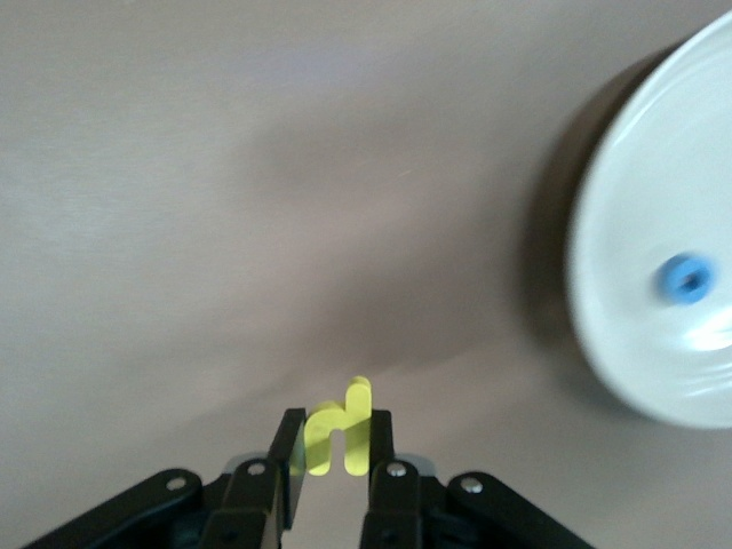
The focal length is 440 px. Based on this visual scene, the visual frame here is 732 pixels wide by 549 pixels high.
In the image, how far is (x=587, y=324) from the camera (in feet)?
0.648

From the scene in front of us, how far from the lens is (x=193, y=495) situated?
0.356 feet

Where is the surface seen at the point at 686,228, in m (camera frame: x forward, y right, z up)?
(0.212, 0.154, 0.023)

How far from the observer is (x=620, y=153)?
0.190m

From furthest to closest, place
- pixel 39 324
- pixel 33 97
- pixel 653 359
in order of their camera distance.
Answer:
pixel 653 359
pixel 39 324
pixel 33 97

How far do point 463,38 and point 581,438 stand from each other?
21.4 centimetres

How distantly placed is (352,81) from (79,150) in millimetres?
113

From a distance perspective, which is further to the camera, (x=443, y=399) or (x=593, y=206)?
(x=443, y=399)

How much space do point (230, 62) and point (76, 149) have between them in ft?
0.231

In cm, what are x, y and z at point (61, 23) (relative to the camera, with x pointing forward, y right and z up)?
(16.2, -11.4, 9.4)

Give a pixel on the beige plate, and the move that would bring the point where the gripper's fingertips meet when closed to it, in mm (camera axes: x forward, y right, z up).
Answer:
(641, 263), offset (49, 143, 66)

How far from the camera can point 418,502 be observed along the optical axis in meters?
0.105

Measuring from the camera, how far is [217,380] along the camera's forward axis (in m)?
0.207

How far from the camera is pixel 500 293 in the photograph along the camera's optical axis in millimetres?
214

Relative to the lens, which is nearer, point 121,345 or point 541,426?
point 121,345

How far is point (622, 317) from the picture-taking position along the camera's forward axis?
0.215 meters

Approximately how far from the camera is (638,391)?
214 millimetres

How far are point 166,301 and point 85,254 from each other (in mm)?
38
